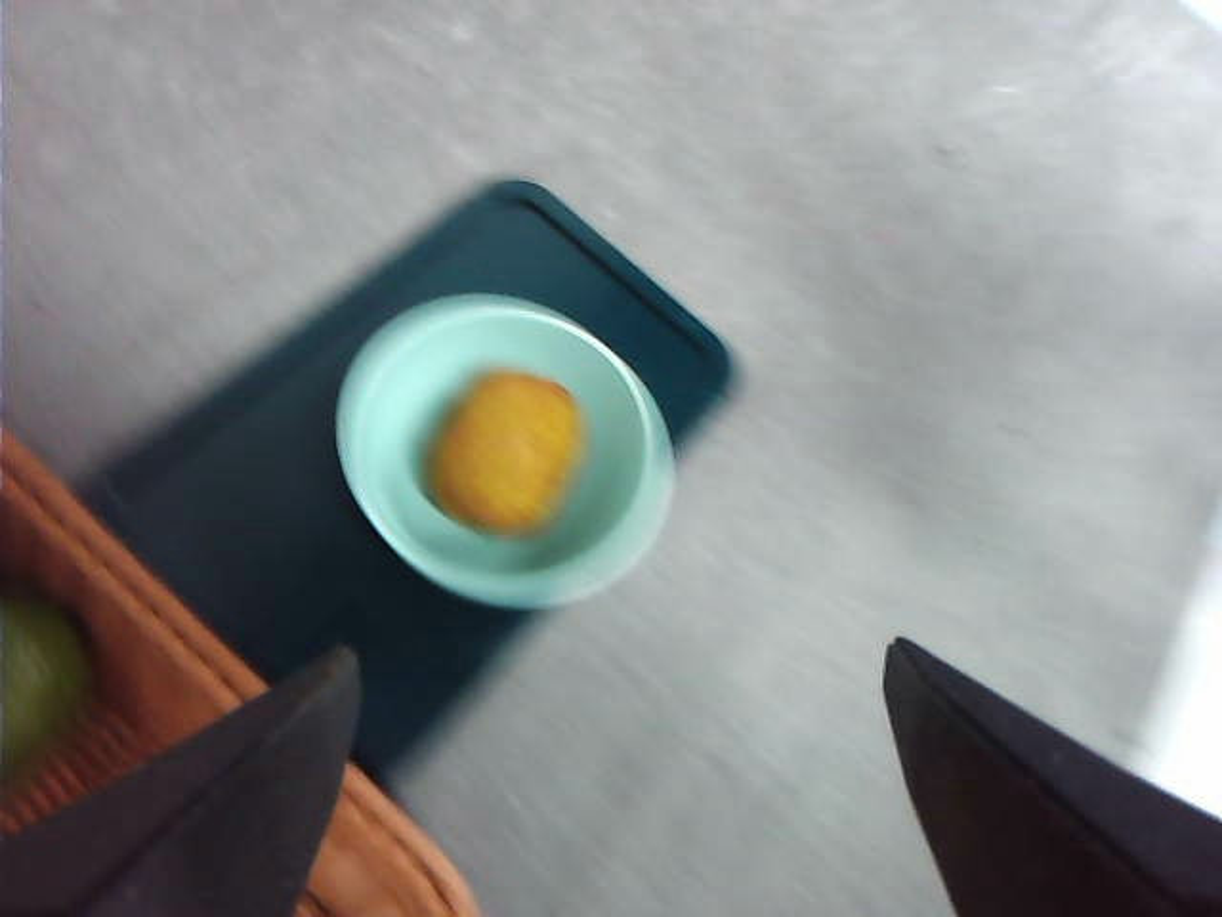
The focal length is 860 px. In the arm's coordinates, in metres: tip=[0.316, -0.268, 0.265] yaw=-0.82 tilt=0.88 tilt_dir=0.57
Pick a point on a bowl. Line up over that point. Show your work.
Bowl: pixel (417, 363)
Going straight down, the gripper lands at: (499, 838)
Error right in the picture: about -0.049 m
Error up in the picture: about 0.176 m
Picture right, in the arm's axes = (cos(yaw), sin(yaw)) = (cos(-0.82), sin(-0.82)) = (0.682, -0.731)
Picture up, in the arm's axes = (-sin(yaw), cos(yaw)) = (0.731, 0.682)
Move = error right * picture right + error up * picture up = -0.049 * (0.682, -0.731) + 0.176 * (0.731, 0.682) = (0.095, 0.156) m
Target = tip + move = (0.316, -0.268) + (0.095, 0.156) = (0.411, -0.112) m
Length of the move = sqrt(0.095^2 + 0.156^2) = 0.183 m
Already lined up (within 0.02 m)? 0.183 >= 0.02, so no
